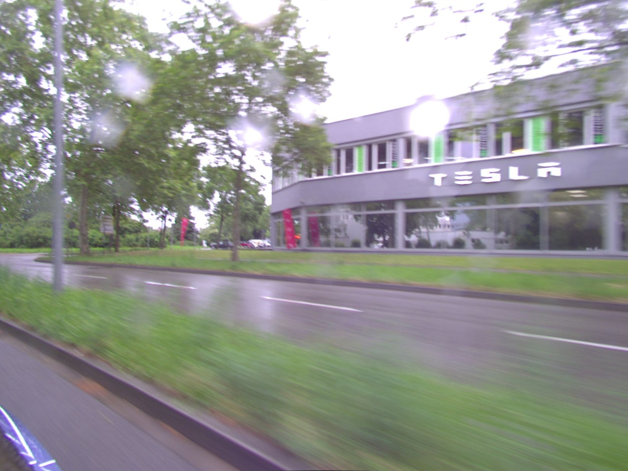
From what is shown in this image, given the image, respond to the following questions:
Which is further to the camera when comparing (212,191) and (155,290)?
(212,191)

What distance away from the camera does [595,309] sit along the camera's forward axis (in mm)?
7705

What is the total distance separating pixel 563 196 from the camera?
58.5 feet

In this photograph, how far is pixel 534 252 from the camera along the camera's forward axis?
728 inches

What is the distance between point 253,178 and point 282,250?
10.2 meters

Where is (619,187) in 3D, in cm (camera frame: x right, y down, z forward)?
(1320, -200, 1650)

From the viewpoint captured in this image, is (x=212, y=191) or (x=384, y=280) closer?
(x=384, y=280)

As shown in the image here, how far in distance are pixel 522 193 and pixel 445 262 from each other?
5171 mm

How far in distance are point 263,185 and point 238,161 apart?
387cm

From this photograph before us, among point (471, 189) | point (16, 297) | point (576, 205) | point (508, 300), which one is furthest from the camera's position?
point (471, 189)

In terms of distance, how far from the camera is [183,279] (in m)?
16.0

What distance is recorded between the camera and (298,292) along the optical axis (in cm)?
1138

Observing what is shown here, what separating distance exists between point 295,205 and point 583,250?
17.4m

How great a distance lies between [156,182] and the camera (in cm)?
2567

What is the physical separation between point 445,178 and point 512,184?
11.2 feet

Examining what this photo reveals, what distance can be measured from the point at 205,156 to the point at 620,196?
19.4 metres

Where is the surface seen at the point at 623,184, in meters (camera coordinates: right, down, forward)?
(13.14, -2.12, 16.22)

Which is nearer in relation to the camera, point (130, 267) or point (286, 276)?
point (286, 276)

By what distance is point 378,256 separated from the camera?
23.6m

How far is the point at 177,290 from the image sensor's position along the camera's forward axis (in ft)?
41.4

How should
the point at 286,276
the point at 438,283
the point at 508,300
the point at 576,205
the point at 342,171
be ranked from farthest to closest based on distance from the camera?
the point at 342,171 → the point at 576,205 → the point at 286,276 → the point at 438,283 → the point at 508,300

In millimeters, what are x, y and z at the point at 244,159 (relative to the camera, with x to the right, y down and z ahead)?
(-4038, -4311, 22836)

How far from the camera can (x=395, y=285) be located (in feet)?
36.1
